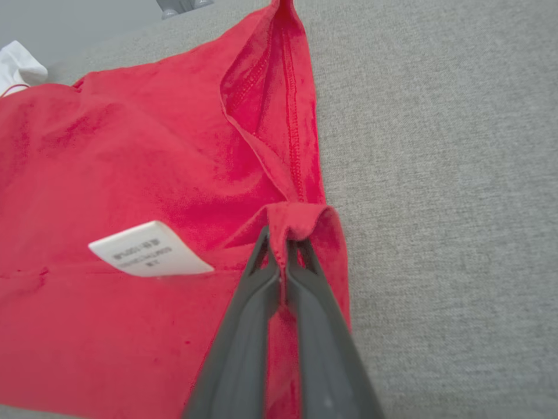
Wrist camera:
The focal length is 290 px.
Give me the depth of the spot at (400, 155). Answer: 15 cm.
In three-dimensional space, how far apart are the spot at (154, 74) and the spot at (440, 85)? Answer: 19 cm.
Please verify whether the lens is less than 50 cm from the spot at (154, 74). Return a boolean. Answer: True
